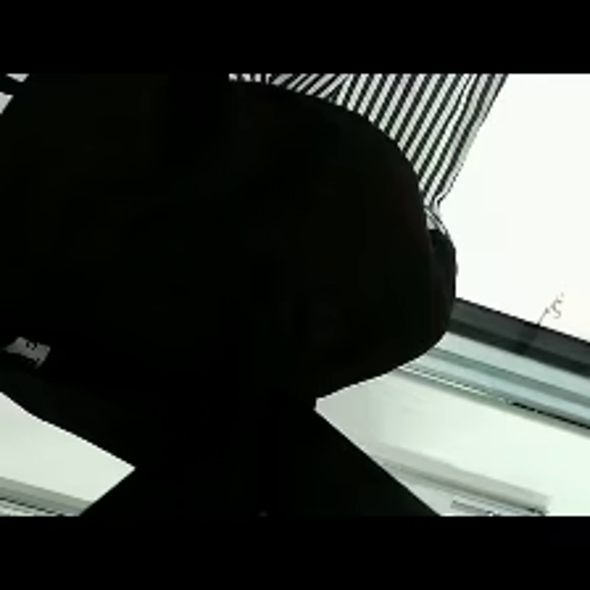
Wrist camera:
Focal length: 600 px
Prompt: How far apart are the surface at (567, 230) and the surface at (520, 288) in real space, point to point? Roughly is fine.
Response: The surface at (567, 230) and the surface at (520, 288) sit about 5 centimetres from each other.

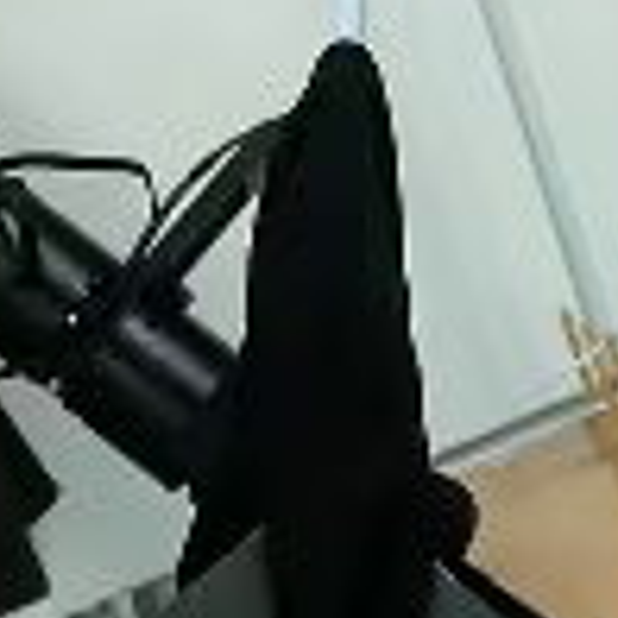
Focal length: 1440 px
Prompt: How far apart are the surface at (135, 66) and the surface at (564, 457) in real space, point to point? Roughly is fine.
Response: The surface at (135, 66) and the surface at (564, 457) sit about 46 centimetres from each other.

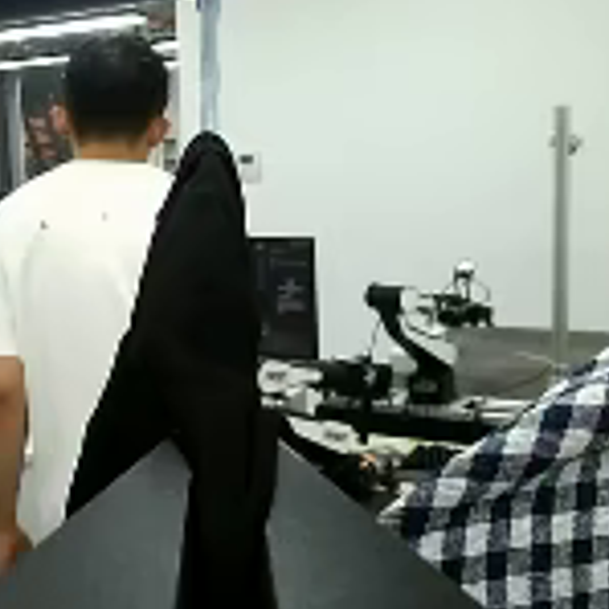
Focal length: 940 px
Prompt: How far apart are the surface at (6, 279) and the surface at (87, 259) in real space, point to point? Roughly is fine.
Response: The surface at (6, 279) and the surface at (87, 259) sit about 12 centimetres from each other.

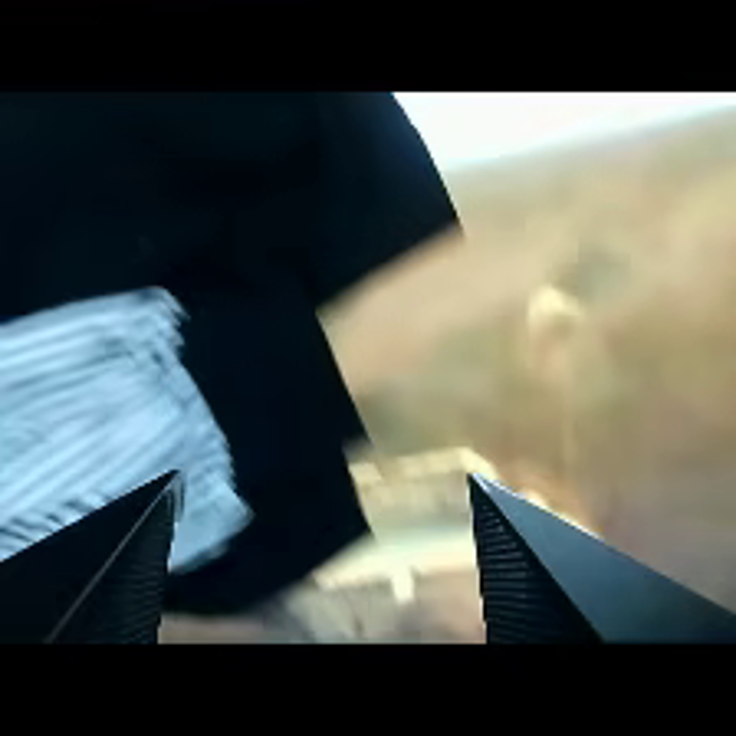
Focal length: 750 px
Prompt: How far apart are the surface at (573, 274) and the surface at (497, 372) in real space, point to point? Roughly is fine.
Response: The surface at (573, 274) and the surface at (497, 372) sit about 6 centimetres from each other.

